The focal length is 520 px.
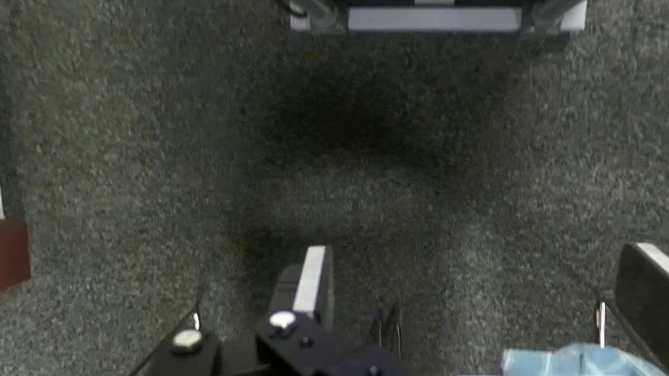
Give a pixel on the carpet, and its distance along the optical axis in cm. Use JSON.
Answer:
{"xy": [140, 116], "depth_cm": 129.7}

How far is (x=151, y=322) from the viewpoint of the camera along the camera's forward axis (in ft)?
4.536

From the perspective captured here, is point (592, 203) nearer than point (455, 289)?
Yes

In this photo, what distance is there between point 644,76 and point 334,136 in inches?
27.11

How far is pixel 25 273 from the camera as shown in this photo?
55.06 inches

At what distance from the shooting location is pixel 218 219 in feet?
4.280

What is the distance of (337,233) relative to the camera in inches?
49.57

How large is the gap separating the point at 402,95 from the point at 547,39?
334 millimetres

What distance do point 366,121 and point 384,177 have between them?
0.136 m

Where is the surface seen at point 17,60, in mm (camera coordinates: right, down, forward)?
(-765, -308, 1330)

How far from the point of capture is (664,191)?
111.6 centimetres

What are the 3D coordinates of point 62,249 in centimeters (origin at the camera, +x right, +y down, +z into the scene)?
(-69.7, 16.0, 139.2)

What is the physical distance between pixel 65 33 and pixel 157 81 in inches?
9.82

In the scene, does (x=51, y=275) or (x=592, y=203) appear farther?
(x=51, y=275)

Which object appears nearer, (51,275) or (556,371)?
(556,371)

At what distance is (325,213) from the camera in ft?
4.118

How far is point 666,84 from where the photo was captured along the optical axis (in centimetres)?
108.1

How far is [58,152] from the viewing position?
53.13 inches
